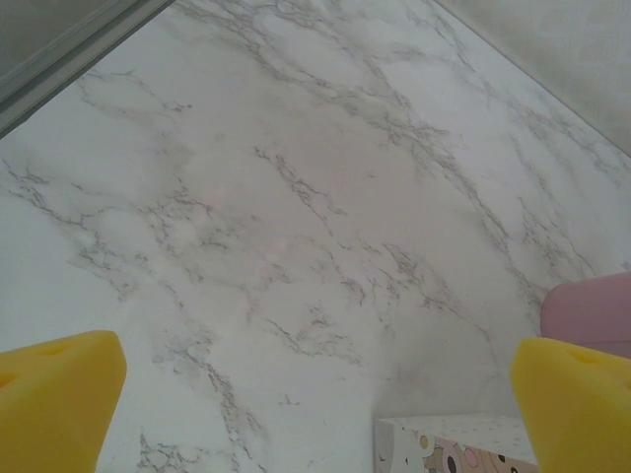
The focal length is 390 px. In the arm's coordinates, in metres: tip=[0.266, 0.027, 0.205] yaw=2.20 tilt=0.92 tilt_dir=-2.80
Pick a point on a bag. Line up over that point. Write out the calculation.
Bag: at (454, 448)
Spot straight below the gripper: (221, 368)
Gap right in the image ≈ 0.117 m
Gap up in the image ≈ -0.041 m
Image right, in the arm's axes = (cos(yaw), sin(yaw)) = (cos(2.20), sin(2.20)) = (-0.589, 0.808)
Image up, in the arm's axes = (-sin(yaw), cos(yaw)) = (-0.808, -0.589)
Move = gap right * image right + gap up * image up = 0.117 * (-0.589, 0.808) + (-0.041) * (-0.808, -0.589) = (-0.036, 0.119) m
Target = tip + move = (0.266, 0.027) + (-0.036, 0.119) = (0.230, 0.146) m
Distance to move = sqrt((-0.036)^2 + 0.119^2) = 0.124 m
Lined up to begin with (within 0.02 m)? 0.124 >= 0.02, so no
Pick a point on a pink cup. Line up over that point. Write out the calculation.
Pink cup: at (592, 310)
Spot straight below the gripper: (221, 368)
Gap right in the image ≈ 0.307 m
Gap up in the image ≈ 0.052 m
Image right, in the arm's axes = (cos(yaw), sin(yaw)) = (cos(2.20), sin(2.20)) = (-0.589, 0.808)
Image up, in the arm's axes = (-sin(yaw), cos(yaw)) = (-0.808, -0.589)
Move = gap right * image right + gap up * image up = 0.307 * (-0.589, 0.808) + 0.052 * (-0.808, -0.589) = (-0.223, 0.217) m
Target = tip + move = (0.266, 0.027) + (-0.223, 0.217) = (0.043, 0.244) m
Distance to move = sqrt((-0.223)^2 + 0.217^2) = 0.311 m
Lined up to begin with (within 0.02 m)? 0.311 >= 0.02, so no
